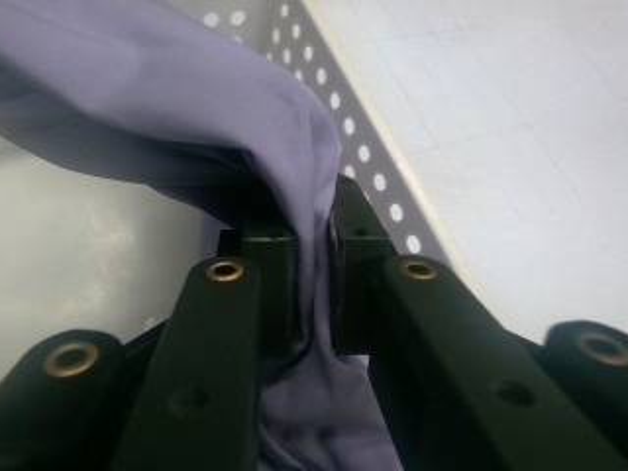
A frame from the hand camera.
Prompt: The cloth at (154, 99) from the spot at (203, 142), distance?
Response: They're about 1.4 cm apart.

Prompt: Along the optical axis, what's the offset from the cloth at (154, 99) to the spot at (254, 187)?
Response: Just about 2.1 cm.

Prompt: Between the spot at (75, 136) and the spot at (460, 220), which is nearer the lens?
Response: Closer: the spot at (75, 136)

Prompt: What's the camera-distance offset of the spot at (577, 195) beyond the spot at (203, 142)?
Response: 23.3 cm, approximately.

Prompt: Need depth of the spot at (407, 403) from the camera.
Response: Depth: 7.2 cm.

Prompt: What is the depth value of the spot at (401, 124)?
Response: Its depth is about 30.1 cm.

